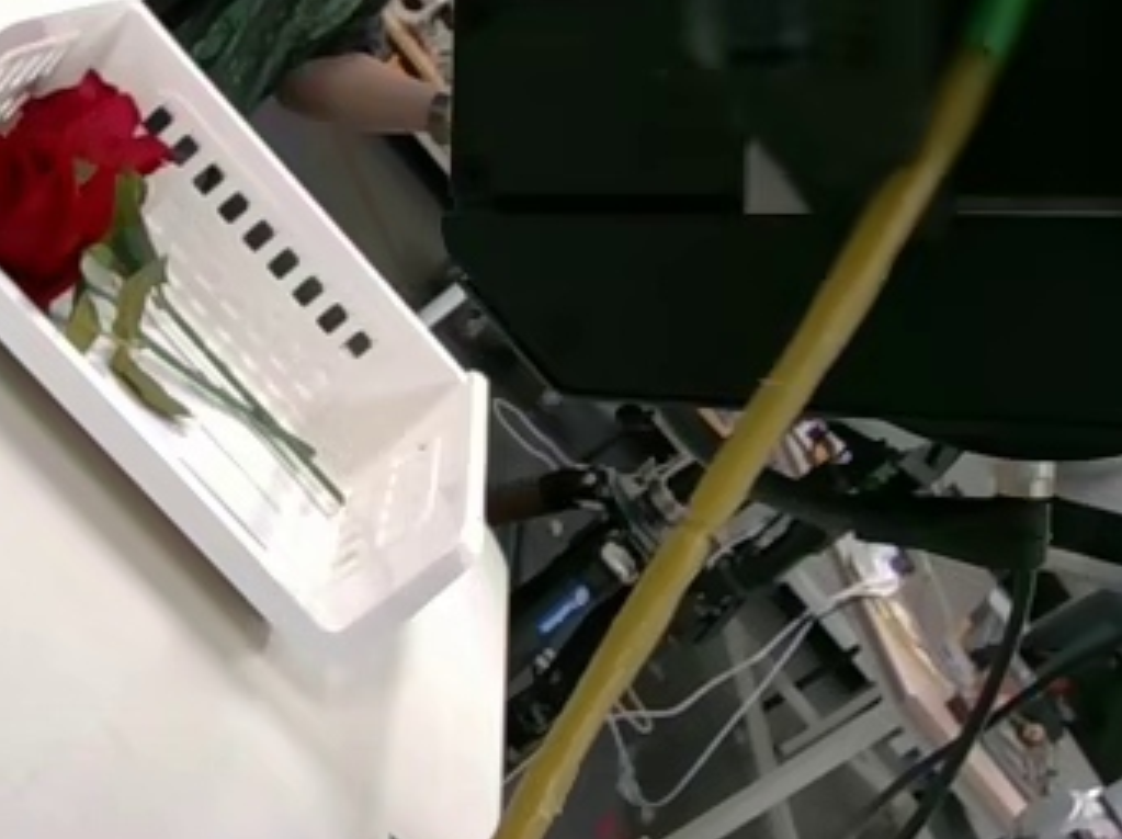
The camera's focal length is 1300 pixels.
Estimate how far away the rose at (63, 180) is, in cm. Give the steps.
True size ≈ 7.1 cm
Opposite edges: (10, 127), (110, 227)
Size in pixels = √((110 − 10)² + (227 − 127)²) = 141 px
Distance = focal length × true size / size in pixels = 1300 × 7.1 / 141 = 65.5 cm
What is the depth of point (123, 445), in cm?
63.2
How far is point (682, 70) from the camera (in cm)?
12.6
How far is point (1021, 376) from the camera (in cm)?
11.6
